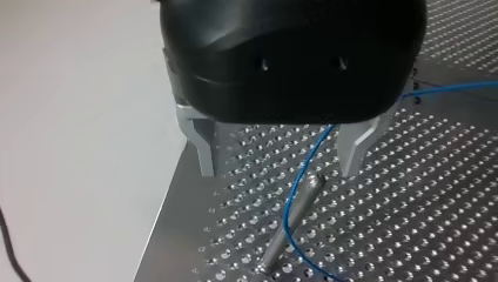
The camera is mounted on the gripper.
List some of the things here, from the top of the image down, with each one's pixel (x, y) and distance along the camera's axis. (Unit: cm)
silver metal rod: [307, 195], 22.0 cm
black cable: [7, 242], 31.3 cm

